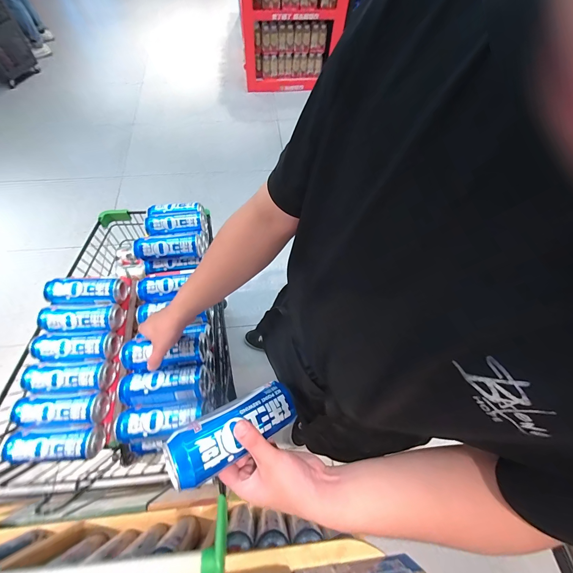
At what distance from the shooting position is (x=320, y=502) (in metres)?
0.307

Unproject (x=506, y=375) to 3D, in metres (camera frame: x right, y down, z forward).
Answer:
(0.152, 0.061, 0.192)

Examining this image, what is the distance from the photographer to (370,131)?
0.217 meters

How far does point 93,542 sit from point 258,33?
3.099 m

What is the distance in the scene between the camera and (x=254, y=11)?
2.024 meters

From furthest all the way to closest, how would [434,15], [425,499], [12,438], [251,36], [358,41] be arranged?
[251,36] > [12,438] > [425,499] > [358,41] > [434,15]

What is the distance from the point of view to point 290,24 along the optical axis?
2.112 m

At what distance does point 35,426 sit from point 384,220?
2.490 feet

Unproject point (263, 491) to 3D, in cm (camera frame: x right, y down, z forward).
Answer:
(-2.6, 23.0, 30.7)

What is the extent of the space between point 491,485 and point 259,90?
2936 millimetres

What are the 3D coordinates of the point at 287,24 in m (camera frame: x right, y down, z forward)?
(0.004, -2.096, 2.118)

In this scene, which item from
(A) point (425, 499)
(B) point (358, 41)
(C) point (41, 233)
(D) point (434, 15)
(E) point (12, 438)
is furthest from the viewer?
(C) point (41, 233)

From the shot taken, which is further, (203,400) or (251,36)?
(251,36)

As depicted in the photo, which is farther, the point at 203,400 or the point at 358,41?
the point at 203,400

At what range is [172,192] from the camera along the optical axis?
193.3cm

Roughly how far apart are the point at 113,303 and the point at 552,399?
752 mm

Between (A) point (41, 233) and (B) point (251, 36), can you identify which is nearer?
(A) point (41, 233)

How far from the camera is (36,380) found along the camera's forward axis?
0.563m

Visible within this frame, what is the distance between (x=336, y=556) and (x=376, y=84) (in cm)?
71.3

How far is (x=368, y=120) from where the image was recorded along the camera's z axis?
21.6 cm

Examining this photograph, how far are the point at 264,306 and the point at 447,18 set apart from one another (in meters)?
1.410

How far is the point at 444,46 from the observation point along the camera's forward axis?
0.579 feet

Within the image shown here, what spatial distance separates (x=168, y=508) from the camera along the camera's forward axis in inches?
32.23
